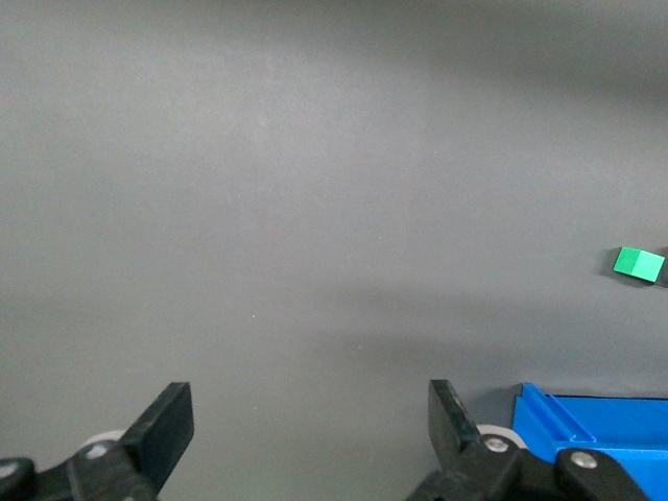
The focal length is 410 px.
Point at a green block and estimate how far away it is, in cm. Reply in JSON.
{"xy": [639, 263], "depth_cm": 54.2}
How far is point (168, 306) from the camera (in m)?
0.58
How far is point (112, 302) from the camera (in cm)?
57.8
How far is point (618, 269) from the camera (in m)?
0.56
